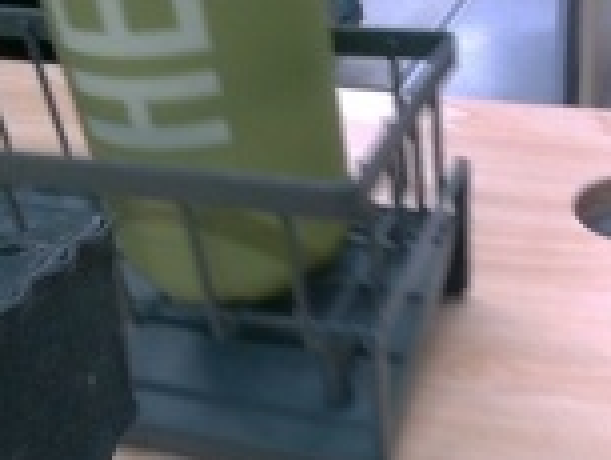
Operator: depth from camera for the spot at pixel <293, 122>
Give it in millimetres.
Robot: ~222 millimetres
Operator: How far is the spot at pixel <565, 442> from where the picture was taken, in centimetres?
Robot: ~26 centimetres
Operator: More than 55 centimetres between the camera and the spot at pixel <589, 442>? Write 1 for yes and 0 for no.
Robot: 0
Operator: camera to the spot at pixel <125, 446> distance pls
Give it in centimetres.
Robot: ~29 centimetres
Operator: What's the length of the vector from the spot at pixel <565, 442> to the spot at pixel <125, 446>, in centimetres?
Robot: ~14 centimetres
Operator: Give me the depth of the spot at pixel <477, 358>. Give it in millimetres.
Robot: ~293 millimetres
